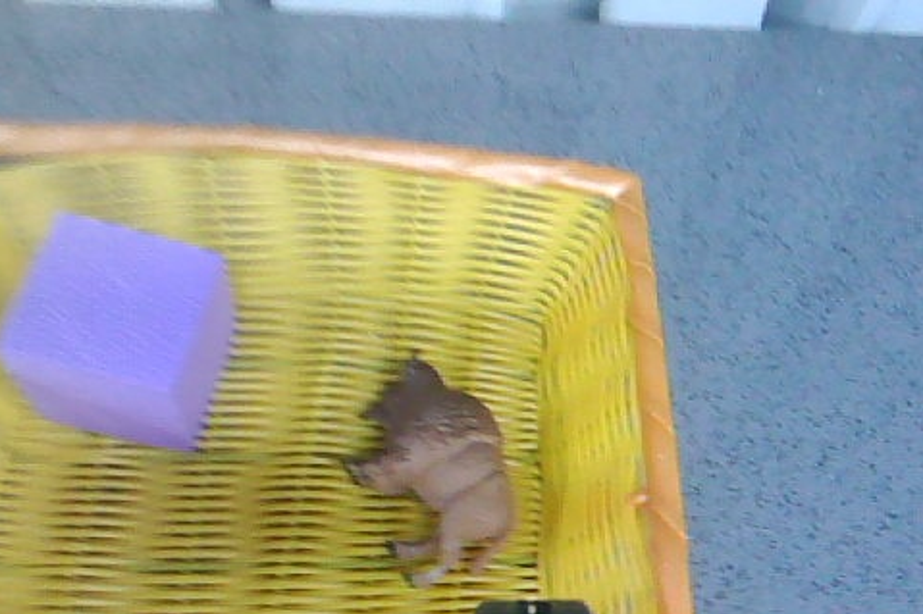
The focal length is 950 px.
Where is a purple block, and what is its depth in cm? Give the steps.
Position in the image: (116, 332)
Edges: (89, 430), (142, 233)
Apparent span = √((142 - 89)² + (430 - 233)²) = 204 px
Actual span ≈ 7.9 cm
Distance = focal length × actual span / apparent span = 950 × 7.9 / 204 = 36.8 cm
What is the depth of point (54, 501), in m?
0.368
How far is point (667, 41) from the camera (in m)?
0.541
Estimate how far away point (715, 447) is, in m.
0.425
